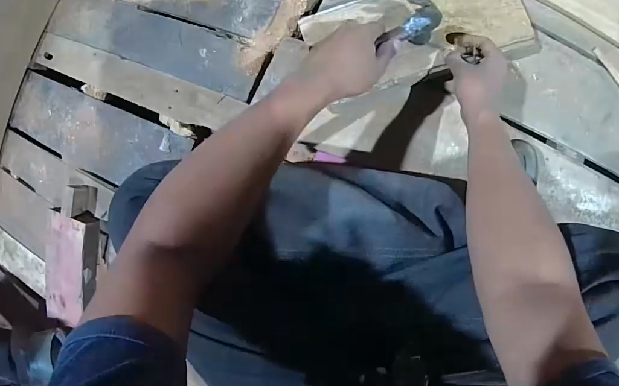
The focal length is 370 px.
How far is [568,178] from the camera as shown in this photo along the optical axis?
517mm

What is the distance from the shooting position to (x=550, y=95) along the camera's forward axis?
0.52m

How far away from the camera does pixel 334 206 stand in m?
0.42

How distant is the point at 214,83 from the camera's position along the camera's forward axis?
569mm

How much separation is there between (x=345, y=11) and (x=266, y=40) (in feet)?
0.47

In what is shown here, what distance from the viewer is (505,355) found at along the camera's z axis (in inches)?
9.63

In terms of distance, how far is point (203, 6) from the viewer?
22.71 inches

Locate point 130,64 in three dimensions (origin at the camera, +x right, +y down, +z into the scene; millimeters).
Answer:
(-335, -226, 591)

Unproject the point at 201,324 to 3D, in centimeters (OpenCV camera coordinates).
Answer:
(-11.9, 13.8, 37.0)

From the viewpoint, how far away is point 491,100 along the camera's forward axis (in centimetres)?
39.3

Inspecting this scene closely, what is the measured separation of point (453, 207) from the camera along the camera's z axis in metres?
0.42

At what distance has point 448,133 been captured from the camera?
53.7cm

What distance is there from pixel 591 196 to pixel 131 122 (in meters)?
0.83

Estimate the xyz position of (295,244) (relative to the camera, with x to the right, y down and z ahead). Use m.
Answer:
(-0.016, 0.055, 0.399)
